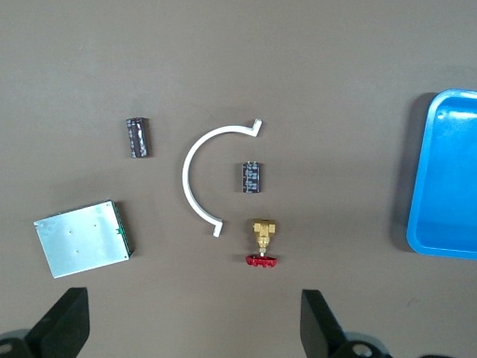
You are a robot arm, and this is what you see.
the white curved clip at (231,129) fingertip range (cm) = 42.0
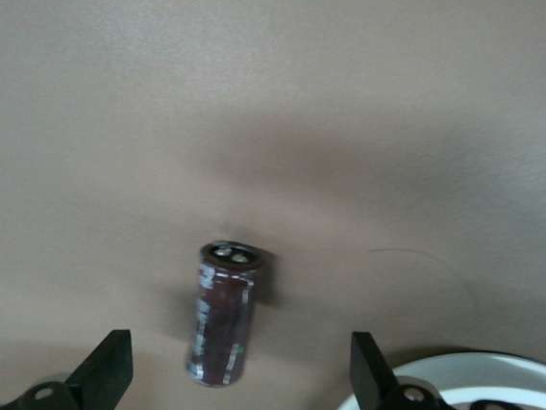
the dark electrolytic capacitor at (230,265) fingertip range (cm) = 3.9
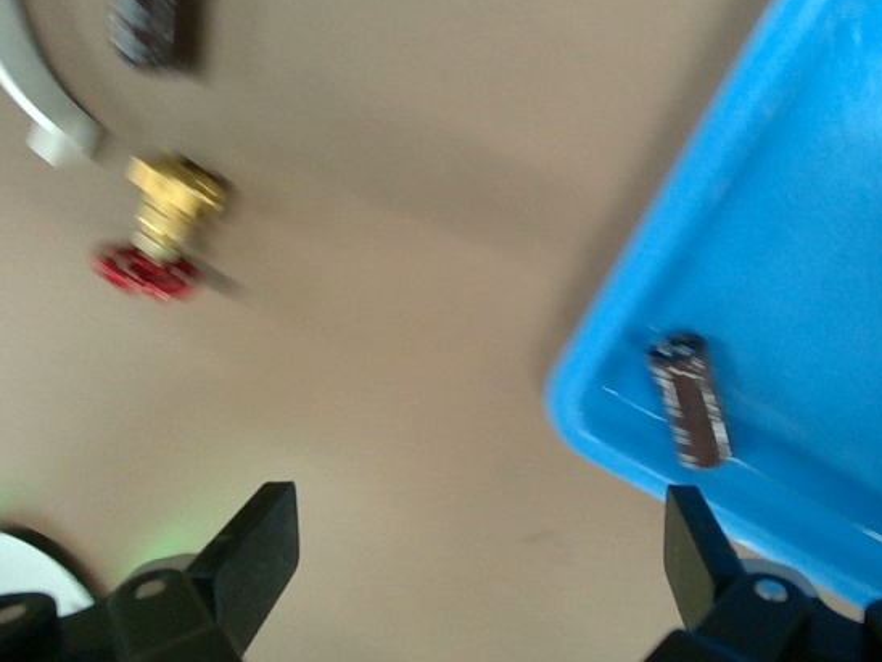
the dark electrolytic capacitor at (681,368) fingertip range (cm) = 14.9
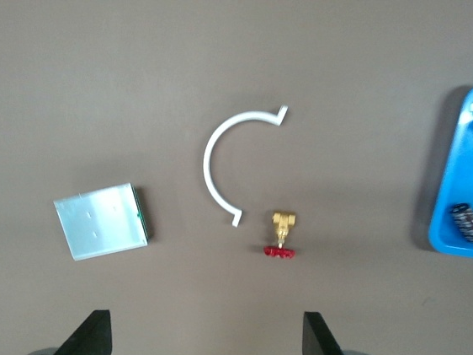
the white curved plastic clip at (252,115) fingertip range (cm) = 38.6
